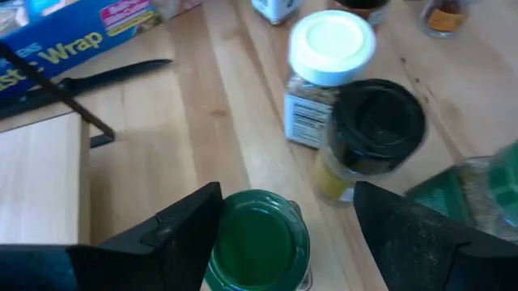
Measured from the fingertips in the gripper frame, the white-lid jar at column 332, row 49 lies 0.03 m to the right, 0.06 m up and 0.05 m forward.
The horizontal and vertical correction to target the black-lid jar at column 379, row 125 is 0.05 m to the right and 0.02 m up.
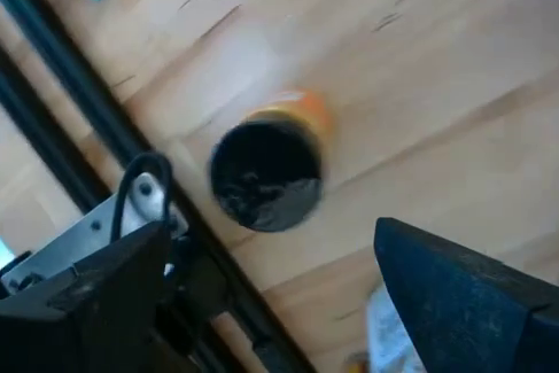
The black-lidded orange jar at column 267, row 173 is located 0.04 m from the end effector's fingertips.
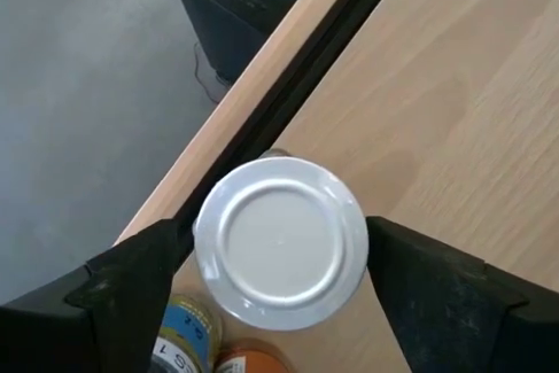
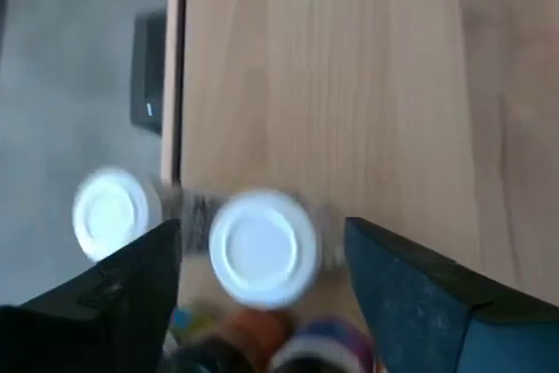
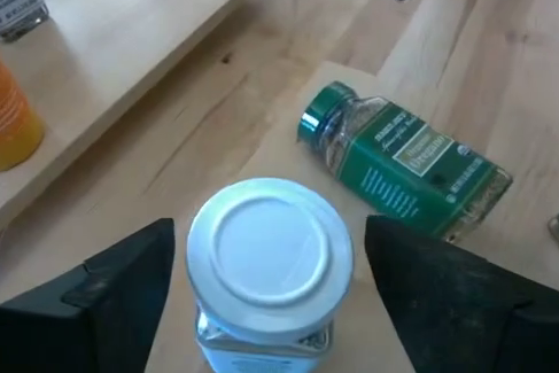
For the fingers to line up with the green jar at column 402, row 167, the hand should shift 0.08 m to the right.
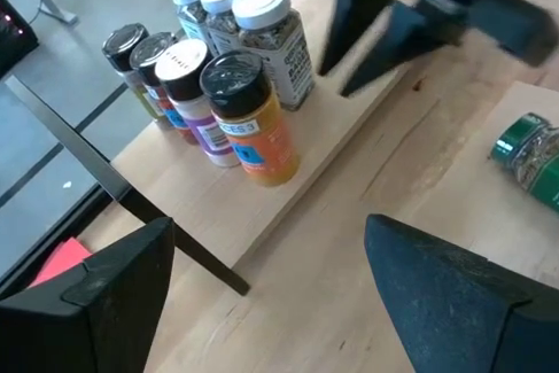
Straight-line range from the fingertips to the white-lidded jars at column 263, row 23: 0.22 m.
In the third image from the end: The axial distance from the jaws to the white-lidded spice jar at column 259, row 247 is 0.03 m.
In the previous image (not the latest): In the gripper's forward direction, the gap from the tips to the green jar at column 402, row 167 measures 0.08 m.
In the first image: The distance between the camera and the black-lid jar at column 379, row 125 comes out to 0.12 m.
